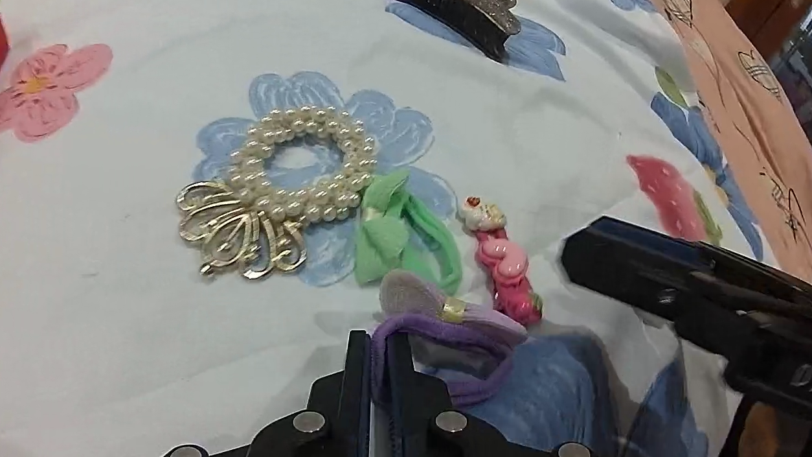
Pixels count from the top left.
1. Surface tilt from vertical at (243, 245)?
approximately 85 degrees
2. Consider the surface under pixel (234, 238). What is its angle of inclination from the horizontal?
approximately 5 degrees
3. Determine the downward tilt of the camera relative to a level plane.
approximately 53 degrees
